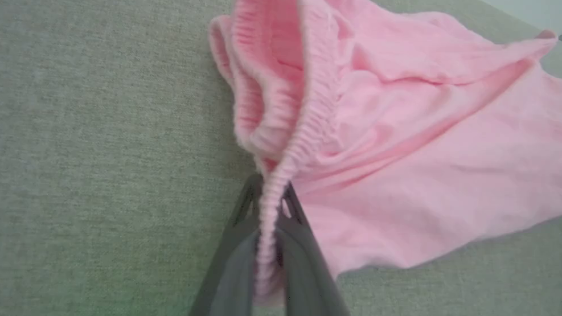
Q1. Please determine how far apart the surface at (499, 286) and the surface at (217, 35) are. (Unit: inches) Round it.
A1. roughly 9 in

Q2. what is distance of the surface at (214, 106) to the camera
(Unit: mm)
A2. 138 mm or so.

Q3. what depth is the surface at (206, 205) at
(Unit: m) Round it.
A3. Maybe 0.12 m.

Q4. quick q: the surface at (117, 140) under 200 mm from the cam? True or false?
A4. true

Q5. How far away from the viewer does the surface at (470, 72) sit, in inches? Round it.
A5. It's about 8 in away.

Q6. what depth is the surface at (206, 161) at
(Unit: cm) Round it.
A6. Its depth is about 13 cm.

